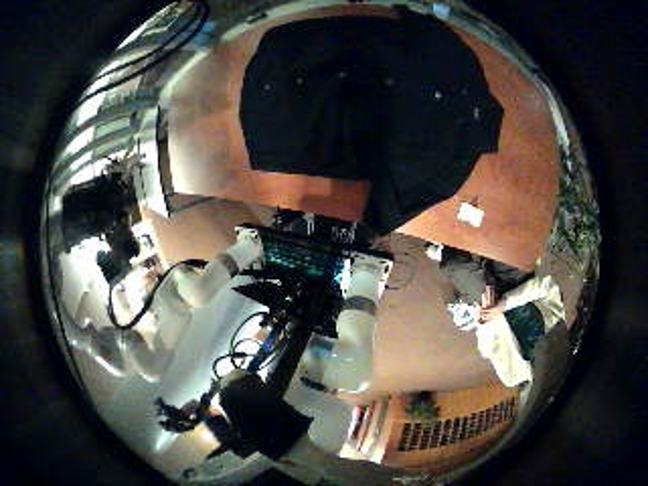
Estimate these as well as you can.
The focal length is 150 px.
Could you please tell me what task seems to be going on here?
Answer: A robot seems to be handling a large piece of dark fabric laid out on a table.
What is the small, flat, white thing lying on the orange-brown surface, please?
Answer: Possibly a piece of paper
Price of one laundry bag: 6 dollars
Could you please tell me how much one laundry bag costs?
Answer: One laundry bag costs 6 dollars.
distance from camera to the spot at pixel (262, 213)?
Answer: 140.6 cm.
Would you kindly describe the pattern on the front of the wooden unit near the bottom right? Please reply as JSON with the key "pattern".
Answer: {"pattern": "grid of dark openings"}
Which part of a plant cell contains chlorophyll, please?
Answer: The chloroplast
